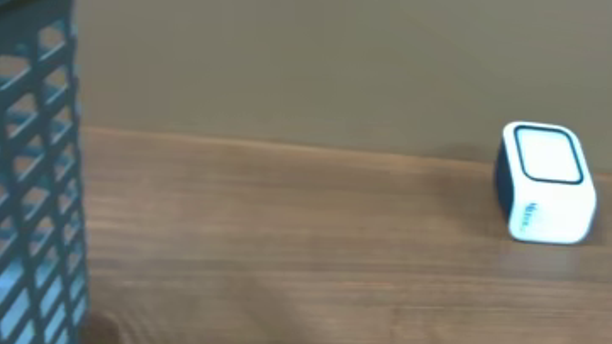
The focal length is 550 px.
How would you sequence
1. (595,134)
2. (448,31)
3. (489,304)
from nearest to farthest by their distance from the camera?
(489,304), (448,31), (595,134)

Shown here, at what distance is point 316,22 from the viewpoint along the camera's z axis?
2.053 feet

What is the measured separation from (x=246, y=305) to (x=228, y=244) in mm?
83

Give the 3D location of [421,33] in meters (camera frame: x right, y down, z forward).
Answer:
(0.131, -0.157, 0.621)

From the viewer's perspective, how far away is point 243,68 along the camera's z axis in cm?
66.1

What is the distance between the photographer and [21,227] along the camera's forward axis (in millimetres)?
282

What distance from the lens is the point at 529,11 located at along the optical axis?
23.53 inches

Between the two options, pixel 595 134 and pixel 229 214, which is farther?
pixel 595 134

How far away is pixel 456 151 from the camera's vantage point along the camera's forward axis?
2.292ft

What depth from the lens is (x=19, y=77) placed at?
0.260 m

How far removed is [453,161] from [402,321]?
0.300 m

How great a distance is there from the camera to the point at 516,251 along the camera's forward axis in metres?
0.540

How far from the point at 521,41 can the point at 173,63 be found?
39.9cm

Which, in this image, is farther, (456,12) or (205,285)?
(456,12)

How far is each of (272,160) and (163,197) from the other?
13.8 centimetres

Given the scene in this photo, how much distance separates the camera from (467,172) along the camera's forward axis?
67.5 centimetres

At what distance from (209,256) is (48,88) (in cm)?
24.8

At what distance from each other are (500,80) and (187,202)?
0.385 m

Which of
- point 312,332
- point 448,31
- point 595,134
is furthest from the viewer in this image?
point 595,134

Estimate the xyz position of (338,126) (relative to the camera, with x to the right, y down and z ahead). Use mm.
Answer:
(42, -56, 692)

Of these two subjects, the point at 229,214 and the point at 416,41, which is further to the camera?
the point at 416,41

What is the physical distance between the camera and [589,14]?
0.592 m

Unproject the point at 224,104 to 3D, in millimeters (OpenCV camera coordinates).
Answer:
(-94, -80, 686)
